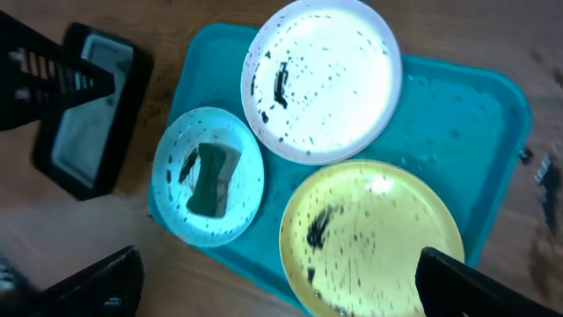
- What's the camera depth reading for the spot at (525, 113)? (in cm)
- 25.1 cm.
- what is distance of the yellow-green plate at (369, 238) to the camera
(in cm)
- 31.1 cm.
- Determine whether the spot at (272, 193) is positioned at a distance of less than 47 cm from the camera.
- Yes.
